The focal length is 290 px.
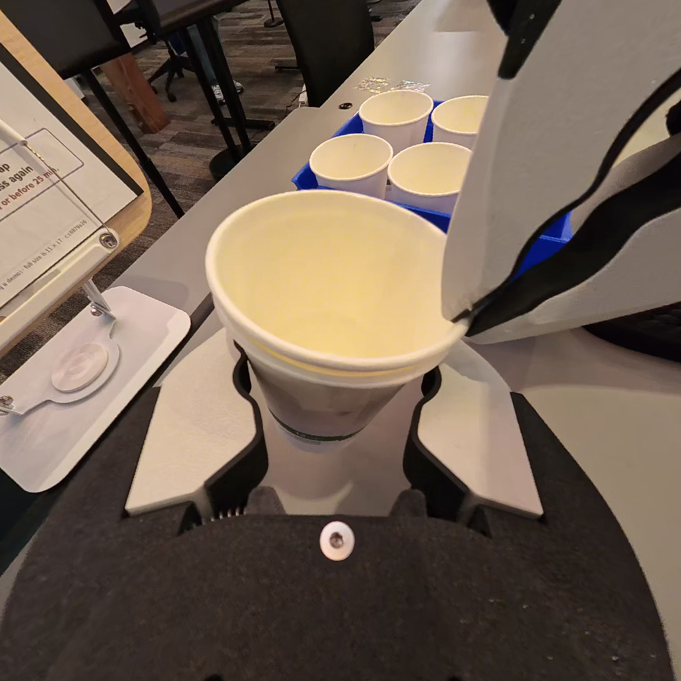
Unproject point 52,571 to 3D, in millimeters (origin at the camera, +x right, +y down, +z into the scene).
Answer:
(-49, 39, 48)

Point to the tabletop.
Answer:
[589,424]

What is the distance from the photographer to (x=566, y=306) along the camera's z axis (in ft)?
0.225

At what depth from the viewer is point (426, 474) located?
70mm

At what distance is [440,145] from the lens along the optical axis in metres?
0.295

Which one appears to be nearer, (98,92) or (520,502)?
(520,502)

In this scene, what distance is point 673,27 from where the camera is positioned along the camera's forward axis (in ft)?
0.137

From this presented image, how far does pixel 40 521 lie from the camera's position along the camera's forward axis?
26.1cm

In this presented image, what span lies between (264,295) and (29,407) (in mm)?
366

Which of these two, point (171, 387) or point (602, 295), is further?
point (171, 387)

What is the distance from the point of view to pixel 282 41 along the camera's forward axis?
10.115ft

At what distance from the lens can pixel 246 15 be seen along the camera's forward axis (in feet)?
12.248

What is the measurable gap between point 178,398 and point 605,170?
0.367 feet

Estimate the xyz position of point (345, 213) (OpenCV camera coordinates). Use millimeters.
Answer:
(2, -56, 126)

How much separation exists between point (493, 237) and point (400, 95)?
0.428 meters

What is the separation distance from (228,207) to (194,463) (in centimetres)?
50.8

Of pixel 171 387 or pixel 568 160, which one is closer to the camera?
pixel 568 160

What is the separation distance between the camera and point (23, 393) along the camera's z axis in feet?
1.068
